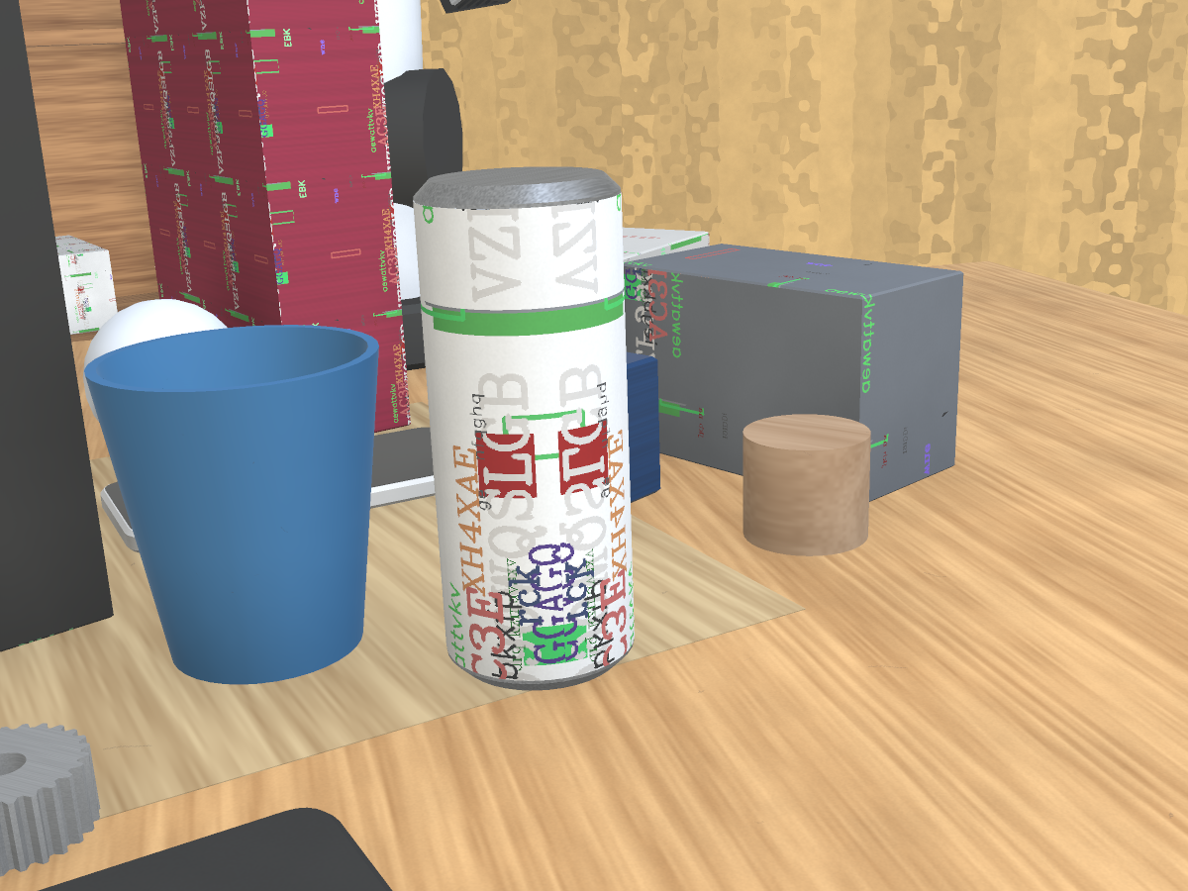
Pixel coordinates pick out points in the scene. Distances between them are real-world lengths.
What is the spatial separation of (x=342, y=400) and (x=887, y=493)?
22.9cm

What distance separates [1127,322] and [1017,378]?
5.95 inches

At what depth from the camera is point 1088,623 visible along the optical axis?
0.387 m

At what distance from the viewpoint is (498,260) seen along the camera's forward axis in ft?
1.053

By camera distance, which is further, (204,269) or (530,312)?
(204,269)

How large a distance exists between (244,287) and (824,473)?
0.937ft

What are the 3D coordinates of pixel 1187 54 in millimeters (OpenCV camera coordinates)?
(1339, -881, 3017)

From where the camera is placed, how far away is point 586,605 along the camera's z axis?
13.84 inches

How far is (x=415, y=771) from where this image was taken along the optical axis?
0.322 meters

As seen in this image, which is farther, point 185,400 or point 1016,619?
point 1016,619

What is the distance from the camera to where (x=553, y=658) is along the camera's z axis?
35.2 centimetres

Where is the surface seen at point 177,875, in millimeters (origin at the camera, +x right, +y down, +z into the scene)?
(-82, 85, 265)

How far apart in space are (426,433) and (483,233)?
256 millimetres

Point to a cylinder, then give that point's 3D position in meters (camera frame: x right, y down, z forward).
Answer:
(806, 484), at (0.069, 0.013, 0.436)

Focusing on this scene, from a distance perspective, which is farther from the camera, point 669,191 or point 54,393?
point 669,191

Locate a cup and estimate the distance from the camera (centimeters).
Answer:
(247, 490), 34.5 centimeters

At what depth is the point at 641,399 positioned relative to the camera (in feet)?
1.609

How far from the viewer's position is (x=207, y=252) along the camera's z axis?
0.616 meters

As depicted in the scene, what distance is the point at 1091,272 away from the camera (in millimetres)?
3203
